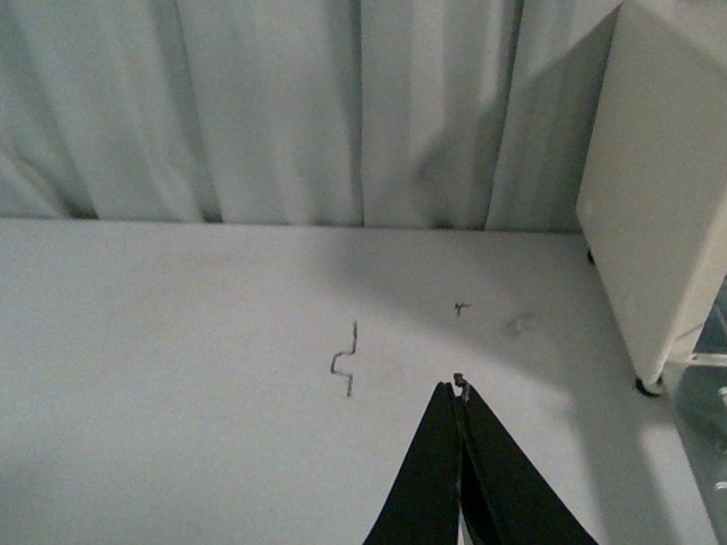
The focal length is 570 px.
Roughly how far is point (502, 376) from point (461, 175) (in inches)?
7.10

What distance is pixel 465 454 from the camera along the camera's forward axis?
0.257 ft

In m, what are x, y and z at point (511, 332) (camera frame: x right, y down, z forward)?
(0.108, 0.044, 0.412)

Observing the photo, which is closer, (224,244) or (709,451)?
(709,451)

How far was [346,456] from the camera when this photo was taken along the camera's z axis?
12.97 inches

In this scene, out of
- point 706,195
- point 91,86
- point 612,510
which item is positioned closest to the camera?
point 706,195

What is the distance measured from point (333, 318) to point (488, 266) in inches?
5.55

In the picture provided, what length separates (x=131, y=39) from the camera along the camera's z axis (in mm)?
422

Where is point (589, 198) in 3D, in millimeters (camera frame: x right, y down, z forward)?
(174, -57, 429)

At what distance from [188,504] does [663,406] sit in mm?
288

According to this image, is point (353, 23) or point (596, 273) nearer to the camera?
point (353, 23)

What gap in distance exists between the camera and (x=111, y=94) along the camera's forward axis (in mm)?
448

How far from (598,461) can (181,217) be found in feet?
1.325

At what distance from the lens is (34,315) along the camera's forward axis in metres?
0.438

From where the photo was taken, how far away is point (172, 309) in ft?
1.448

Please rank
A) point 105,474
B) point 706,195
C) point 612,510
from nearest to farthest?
point 706,195
point 612,510
point 105,474

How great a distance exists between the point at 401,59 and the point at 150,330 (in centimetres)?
27.0

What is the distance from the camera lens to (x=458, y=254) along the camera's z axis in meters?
0.493

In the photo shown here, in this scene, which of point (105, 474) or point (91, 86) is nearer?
point (105, 474)

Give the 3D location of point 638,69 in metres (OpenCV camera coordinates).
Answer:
(0.172, -0.127, 0.344)

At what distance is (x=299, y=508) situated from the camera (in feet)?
0.996

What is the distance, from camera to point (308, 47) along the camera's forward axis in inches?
16.34

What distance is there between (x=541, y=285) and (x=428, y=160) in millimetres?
137
